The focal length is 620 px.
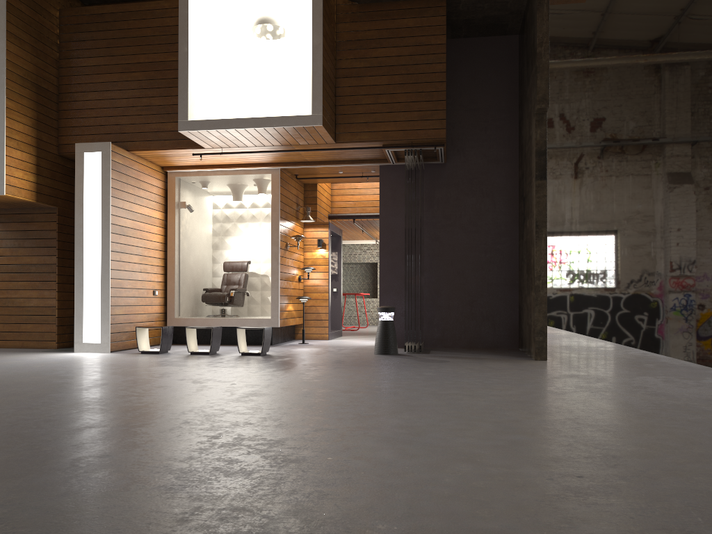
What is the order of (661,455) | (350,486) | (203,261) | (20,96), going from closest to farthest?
(350,486)
(661,455)
(20,96)
(203,261)

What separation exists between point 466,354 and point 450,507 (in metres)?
6.75

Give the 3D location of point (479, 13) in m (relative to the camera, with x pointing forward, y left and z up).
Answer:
(9.23, -1.85, 4.26)

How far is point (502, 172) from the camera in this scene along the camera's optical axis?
9.98 meters

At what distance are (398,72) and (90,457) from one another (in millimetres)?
7344

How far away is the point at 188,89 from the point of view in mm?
8364

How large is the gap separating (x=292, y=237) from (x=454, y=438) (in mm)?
7905

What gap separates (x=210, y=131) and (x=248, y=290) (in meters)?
4.41

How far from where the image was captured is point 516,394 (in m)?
5.02

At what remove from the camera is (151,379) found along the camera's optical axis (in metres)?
5.96

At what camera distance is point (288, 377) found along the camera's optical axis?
609cm

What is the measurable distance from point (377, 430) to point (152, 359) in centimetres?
524

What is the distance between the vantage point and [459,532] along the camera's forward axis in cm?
202

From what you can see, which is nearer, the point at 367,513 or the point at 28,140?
the point at 367,513

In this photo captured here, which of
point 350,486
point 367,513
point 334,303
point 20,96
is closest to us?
point 367,513

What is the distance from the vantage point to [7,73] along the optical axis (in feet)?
28.1

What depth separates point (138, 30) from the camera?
9.47 metres

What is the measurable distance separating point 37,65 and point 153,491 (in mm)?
8898

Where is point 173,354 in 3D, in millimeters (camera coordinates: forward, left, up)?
(8670, 2569, -805)

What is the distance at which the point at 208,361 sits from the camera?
7.77m

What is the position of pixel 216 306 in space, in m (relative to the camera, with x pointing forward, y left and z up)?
(12.33, 2.79, -0.17)

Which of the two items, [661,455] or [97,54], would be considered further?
[97,54]

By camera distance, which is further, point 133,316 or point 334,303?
point 334,303
